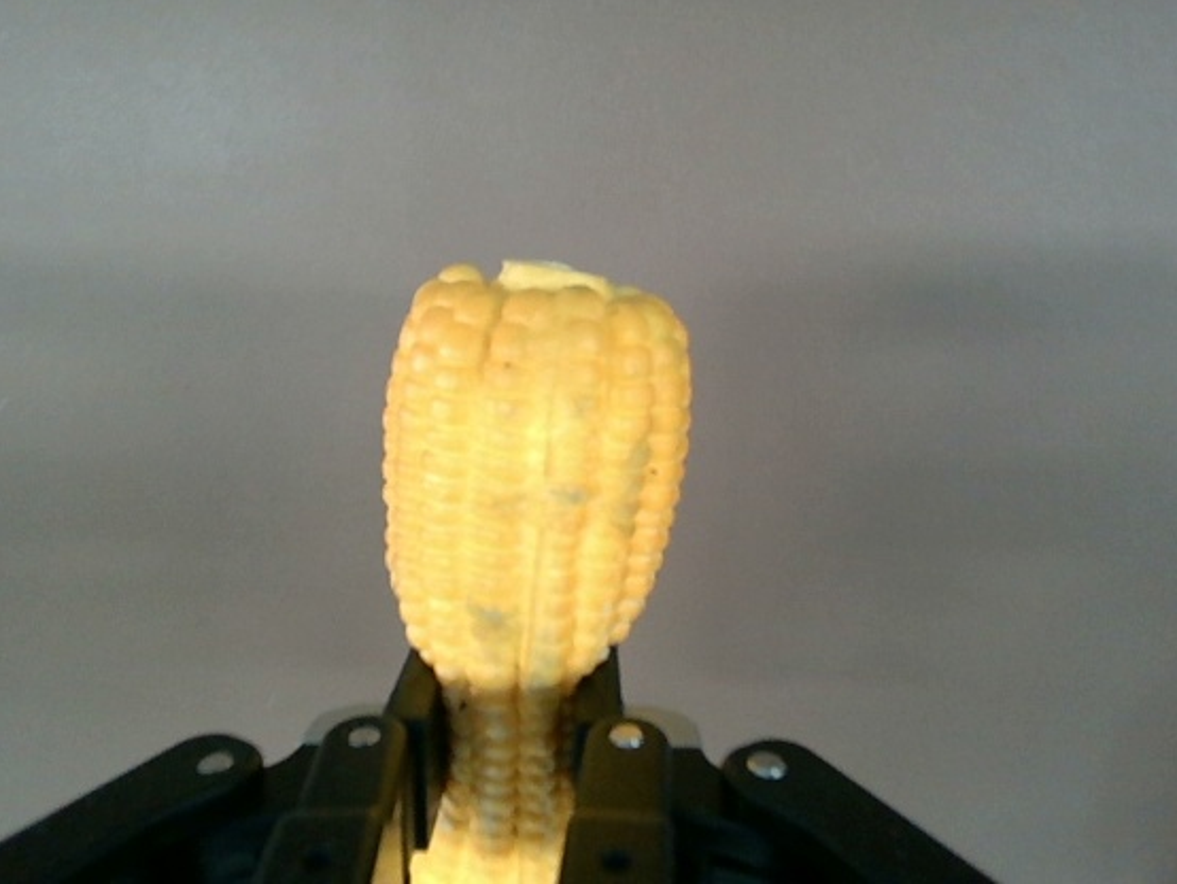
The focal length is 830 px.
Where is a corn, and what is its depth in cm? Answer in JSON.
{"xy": [538, 396], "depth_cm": 11.9}
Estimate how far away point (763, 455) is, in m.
0.329
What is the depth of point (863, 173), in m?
0.301
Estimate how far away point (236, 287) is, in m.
0.328
